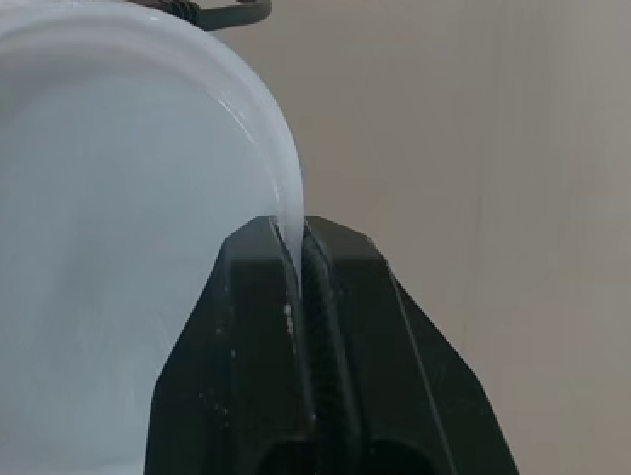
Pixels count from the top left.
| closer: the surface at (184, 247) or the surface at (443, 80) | the surface at (184, 247) |
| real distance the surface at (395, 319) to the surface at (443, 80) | 11 inches |
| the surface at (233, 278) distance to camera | 3 inches |
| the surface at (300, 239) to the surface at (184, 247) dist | 1 inch |
